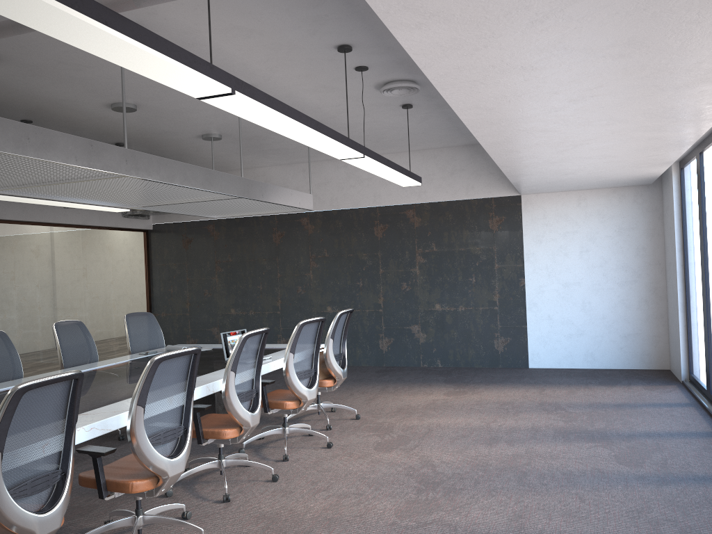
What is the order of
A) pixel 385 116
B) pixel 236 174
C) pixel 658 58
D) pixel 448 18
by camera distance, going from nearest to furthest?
pixel 448 18, pixel 658 58, pixel 385 116, pixel 236 174

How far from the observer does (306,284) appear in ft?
33.5

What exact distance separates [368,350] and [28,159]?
6.81 m

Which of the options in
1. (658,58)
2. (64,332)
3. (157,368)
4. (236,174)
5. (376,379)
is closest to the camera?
(658,58)

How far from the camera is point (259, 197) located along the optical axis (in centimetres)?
616

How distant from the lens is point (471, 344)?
30.6ft

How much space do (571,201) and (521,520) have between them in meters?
6.02

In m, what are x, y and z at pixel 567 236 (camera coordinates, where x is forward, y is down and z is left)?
(8.84, -0.44, -3.03)

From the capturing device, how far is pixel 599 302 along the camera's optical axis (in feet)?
28.6

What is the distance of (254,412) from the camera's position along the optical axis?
4546 millimetres

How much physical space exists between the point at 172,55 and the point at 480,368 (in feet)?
24.8

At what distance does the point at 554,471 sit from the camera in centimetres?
459

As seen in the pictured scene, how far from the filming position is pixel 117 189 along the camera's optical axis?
5.12 meters

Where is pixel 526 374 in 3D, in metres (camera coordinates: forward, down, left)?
(8.54, 1.49, -2.35)

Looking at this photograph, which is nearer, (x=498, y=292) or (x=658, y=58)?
(x=658, y=58)

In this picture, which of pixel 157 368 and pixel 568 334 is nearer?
pixel 157 368

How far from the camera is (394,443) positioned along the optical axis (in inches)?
216

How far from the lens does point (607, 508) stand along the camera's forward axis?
3.86 metres

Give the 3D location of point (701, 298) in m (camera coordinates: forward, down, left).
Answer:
(6.59, 0.34, -3.70)

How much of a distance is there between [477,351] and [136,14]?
679 centimetres

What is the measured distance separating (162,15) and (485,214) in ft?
19.9

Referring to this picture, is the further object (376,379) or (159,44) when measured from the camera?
(376,379)

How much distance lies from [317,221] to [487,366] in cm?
354
